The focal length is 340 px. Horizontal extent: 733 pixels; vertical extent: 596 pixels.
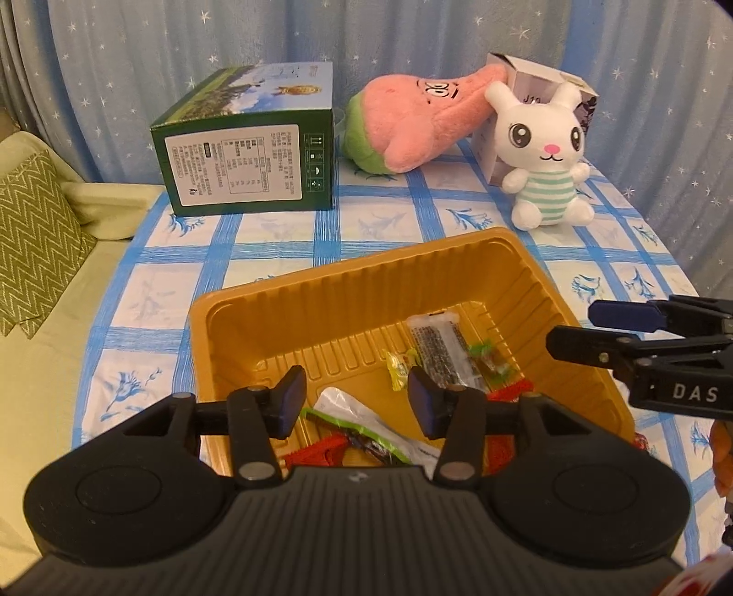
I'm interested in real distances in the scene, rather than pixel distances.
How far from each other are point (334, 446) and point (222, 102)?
36.1 cm

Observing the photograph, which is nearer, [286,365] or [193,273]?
[286,365]

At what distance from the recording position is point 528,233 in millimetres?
389

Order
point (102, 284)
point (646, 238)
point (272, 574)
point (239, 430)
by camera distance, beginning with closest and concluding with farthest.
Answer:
point (272, 574), point (239, 430), point (646, 238), point (102, 284)

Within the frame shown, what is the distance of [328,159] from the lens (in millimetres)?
345

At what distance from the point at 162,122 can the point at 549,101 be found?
1.528 ft

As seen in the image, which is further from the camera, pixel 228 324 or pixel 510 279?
pixel 510 279

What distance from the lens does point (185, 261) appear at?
33.4 centimetres

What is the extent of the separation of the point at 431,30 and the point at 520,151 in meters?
0.380

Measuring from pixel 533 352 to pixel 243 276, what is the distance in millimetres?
277

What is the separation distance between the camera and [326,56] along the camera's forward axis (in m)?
0.566

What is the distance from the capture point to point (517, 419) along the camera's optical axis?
0.083m

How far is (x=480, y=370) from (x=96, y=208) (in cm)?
105.0

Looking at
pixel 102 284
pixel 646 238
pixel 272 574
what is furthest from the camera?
pixel 102 284

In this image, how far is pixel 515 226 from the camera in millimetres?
396

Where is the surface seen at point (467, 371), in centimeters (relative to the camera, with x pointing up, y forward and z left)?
(-6.1, 24.4, -8.3)

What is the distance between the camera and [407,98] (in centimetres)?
38.2

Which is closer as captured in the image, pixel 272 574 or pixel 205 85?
pixel 272 574

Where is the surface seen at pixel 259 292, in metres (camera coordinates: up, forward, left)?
(-0.001, 0.231, 0.069)

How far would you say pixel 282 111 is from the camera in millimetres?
300

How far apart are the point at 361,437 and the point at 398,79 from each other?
0.423 metres

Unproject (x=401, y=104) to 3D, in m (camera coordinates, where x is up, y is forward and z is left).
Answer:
(0.232, 0.380, -0.053)

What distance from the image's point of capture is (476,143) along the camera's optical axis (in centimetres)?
49.9
